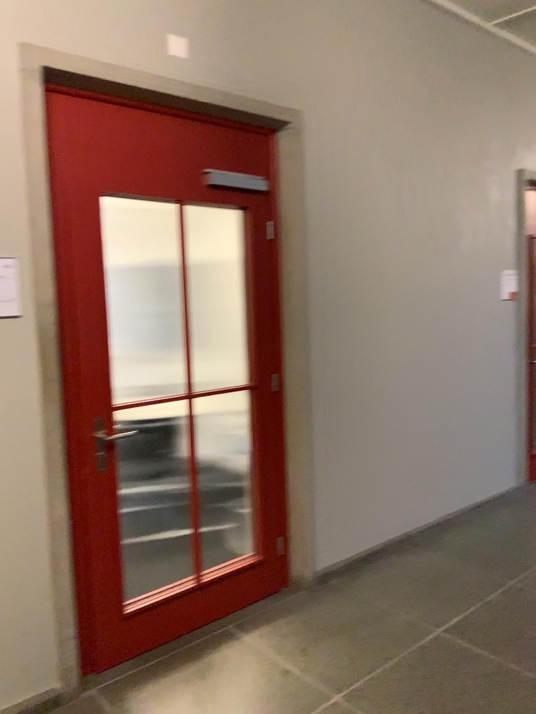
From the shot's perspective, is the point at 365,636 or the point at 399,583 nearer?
the point at 365,636

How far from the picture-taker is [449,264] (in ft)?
13.1

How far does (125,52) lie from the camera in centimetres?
237

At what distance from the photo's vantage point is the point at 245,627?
109 inches

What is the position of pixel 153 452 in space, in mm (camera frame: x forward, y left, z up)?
(3967, 758, -687)

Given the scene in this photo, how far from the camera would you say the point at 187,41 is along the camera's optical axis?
2.57 meters

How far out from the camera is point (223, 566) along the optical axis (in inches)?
114

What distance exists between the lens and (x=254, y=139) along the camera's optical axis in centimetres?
295

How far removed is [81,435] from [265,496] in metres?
1.09

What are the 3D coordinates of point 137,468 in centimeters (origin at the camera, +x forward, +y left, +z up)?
(395, 87, -80)

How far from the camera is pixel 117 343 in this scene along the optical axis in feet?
8.02

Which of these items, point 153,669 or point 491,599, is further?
point 491,599

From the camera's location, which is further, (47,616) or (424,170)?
(424,170)

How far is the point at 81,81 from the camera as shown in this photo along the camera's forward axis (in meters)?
2.26

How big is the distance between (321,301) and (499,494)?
8.02 feet

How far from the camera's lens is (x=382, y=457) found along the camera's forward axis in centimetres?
358

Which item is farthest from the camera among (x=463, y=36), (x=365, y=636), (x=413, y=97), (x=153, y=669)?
(x=463, y=36)

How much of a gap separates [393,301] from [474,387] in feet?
3.74

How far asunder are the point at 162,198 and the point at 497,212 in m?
2.87

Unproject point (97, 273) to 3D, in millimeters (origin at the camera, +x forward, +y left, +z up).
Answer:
(2375, 677, 304)

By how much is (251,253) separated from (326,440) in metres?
1.09

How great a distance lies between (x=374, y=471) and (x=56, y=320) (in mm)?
2101

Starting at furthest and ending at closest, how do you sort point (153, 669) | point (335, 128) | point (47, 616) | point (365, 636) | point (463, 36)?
point (463, 36) > point (335, 128) > point (365, 636) > point (153, 669) > point (47, 616)
